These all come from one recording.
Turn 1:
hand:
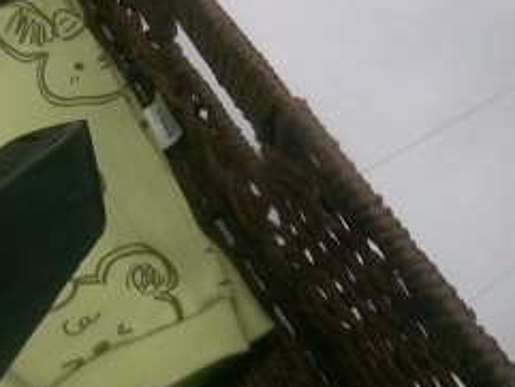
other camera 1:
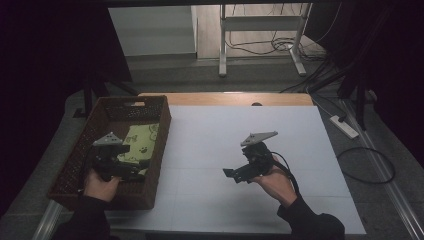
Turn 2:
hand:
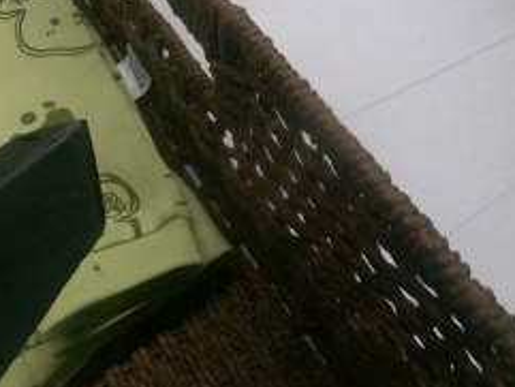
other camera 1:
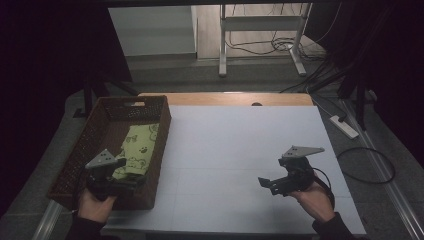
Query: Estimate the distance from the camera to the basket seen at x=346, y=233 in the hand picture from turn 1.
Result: About 5.7 in.
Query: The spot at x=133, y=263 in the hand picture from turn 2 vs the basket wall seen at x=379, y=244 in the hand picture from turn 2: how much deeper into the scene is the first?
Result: Estimated 2.0 in.
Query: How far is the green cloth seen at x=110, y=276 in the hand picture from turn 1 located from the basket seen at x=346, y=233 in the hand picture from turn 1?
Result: ~4.1 in
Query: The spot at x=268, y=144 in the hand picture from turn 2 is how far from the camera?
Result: 6.5 in from the camera.
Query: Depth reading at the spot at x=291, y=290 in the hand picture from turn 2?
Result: Estimated at 8.2 in.
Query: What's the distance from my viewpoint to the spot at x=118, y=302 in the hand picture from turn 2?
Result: It's roughly 7.0 in from the lens.
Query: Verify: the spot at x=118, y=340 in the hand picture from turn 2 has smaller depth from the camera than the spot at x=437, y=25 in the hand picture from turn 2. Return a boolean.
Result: True
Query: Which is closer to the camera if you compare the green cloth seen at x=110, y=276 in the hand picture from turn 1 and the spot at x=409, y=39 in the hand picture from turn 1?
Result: Should be the green cloth seen at x=110, y=276 in the hand picture from turn 1.
